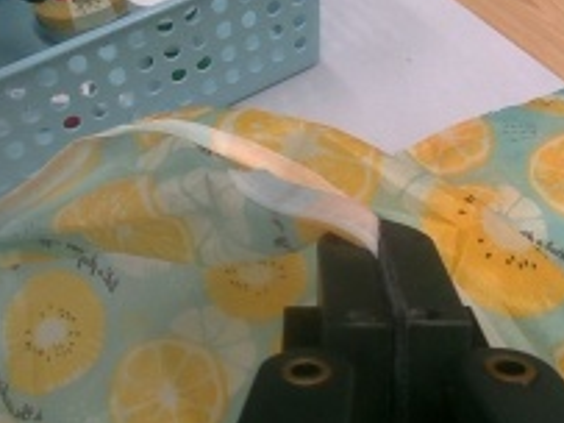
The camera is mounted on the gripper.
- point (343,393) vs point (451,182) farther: point (451,182)
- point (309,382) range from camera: 0.069 m
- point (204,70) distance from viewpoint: 0.329 m
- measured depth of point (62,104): 0.299 m
